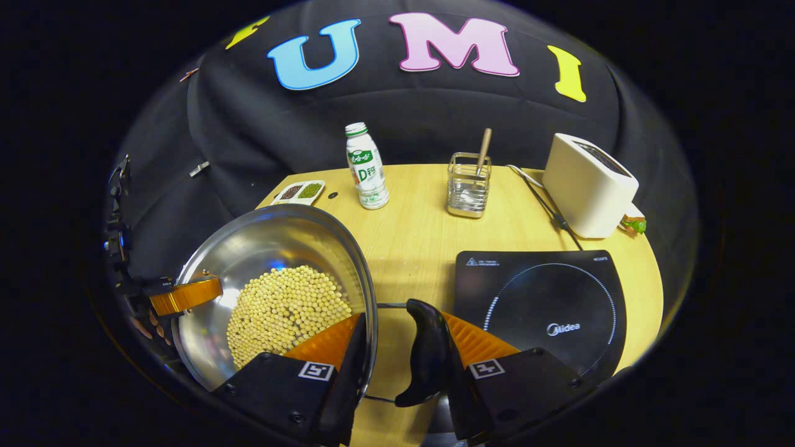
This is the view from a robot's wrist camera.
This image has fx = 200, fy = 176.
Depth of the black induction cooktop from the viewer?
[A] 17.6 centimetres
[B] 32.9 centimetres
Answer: A
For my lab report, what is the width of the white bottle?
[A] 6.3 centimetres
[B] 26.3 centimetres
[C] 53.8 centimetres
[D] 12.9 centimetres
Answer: A
